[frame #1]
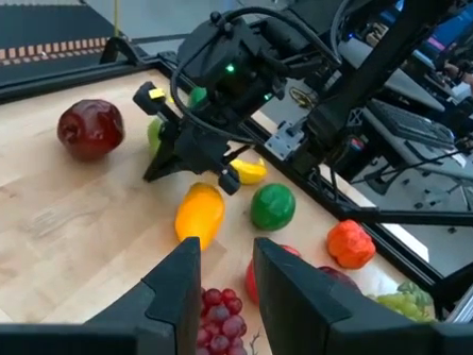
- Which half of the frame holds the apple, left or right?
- left
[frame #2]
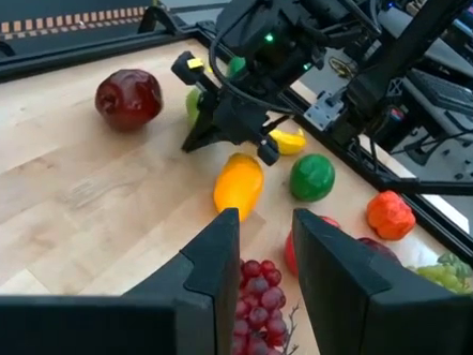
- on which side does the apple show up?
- left
